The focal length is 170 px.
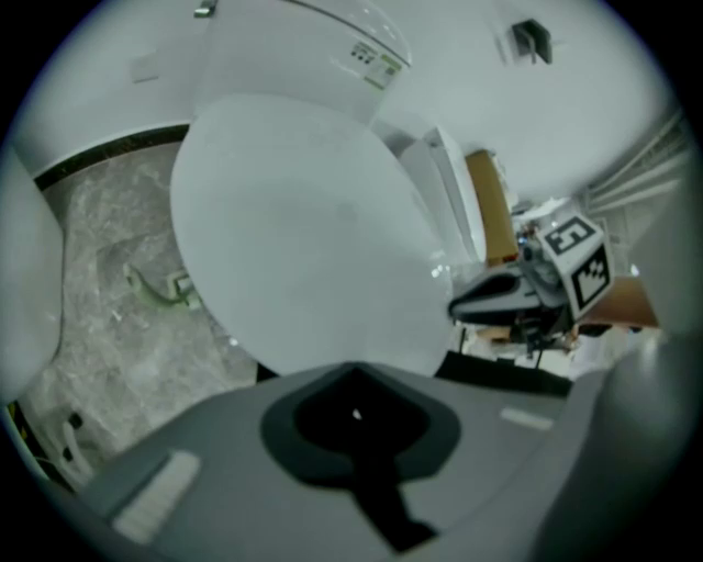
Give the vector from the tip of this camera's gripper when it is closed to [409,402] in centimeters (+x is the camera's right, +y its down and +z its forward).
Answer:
(1.5, -0.3, -5.2)

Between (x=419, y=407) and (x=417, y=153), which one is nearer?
(x=419, y=407)

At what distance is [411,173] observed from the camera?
2.322 feet

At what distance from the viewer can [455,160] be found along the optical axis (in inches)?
22.83

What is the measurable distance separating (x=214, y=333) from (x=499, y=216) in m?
1.70

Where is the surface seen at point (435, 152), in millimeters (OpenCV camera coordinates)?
(360, -568, 567)

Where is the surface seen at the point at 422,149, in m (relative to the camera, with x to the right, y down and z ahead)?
(0.319, -0.611, 0.610)

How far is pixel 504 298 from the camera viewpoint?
14.5 centimetres

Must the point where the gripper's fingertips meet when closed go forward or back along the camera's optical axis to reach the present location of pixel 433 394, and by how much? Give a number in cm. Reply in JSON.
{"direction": "back", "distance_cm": 5.0}

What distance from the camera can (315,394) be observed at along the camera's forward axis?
0.217ft

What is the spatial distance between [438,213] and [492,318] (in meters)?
0.67

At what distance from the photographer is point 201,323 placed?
0.43 metres

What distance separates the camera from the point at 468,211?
0.60 metres

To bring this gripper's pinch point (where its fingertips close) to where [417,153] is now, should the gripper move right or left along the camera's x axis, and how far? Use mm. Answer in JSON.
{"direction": "right", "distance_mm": 298}

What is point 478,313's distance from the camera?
6.08 inches

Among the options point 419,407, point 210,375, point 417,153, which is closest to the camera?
point 419,407

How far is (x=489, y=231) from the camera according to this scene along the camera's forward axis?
3.262ft

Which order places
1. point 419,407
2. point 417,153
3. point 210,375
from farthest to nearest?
point 417,153 → point 210,375 → point 419,407

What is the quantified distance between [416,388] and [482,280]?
0.19m

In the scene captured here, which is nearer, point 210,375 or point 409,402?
point 409,402

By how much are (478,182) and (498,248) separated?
514 mm

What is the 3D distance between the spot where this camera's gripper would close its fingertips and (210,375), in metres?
0.65

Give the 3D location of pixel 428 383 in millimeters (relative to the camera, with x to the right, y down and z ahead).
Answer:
(37, 50, 70)

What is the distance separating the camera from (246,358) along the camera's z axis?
0.50 m

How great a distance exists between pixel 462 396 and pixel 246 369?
0.67 m

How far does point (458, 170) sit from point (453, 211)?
21.1cm
